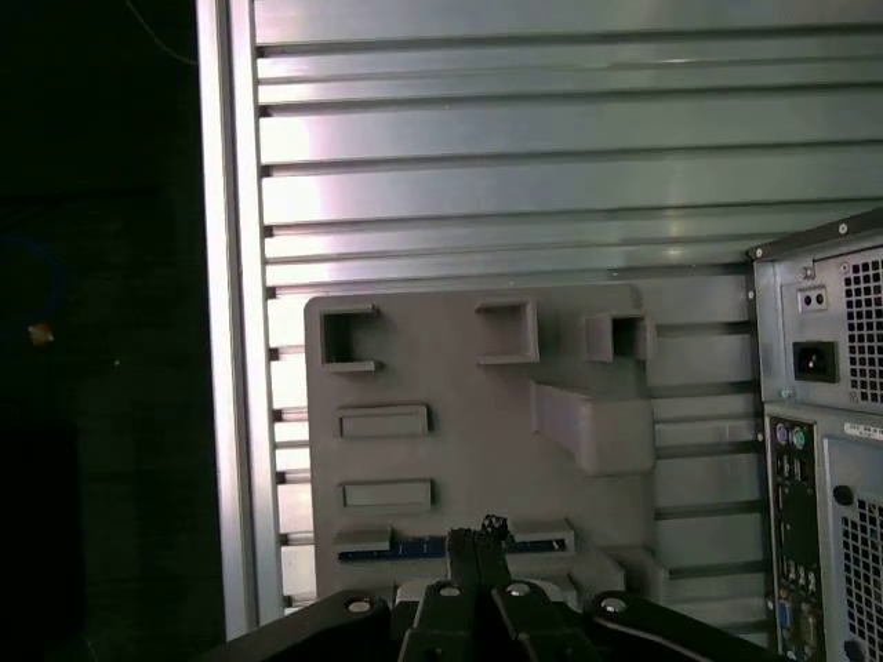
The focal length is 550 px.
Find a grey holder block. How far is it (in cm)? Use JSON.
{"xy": [604, 433], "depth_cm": 21.1}
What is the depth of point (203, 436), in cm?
115.1
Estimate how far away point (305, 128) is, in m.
0.357
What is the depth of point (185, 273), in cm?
116.5
